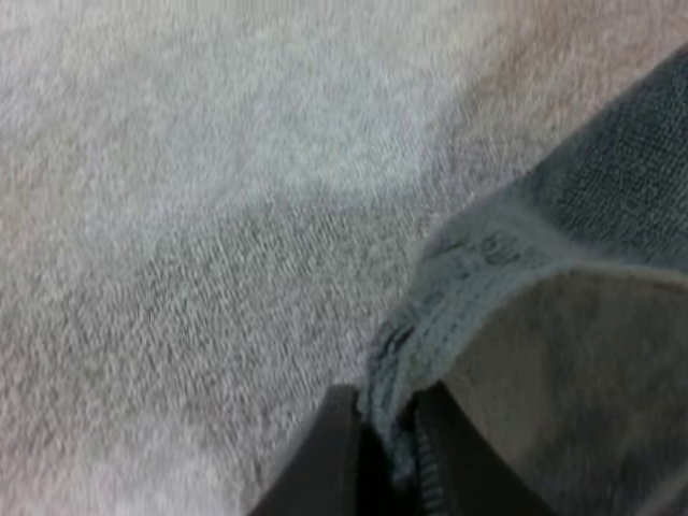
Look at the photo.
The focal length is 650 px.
Between the spot at pixel (12, 47) and the spot at pixel (472, 143), the greater distance from the camera belongs to the spot at pixel (472, 143).
The camera's distance to the spot at pixel (183, 382) comes out to 27 cm.
Between the spot at pixel (560, 27) and the spot at pixel (191, 433), the one lying at greater depth is the spot at pixel (560, 27).
The photo places the spot at pixel (483, 89) at a depth of 31 cm.
The distance from the camera to the spot at pixel (175, 175) is 27 cm.
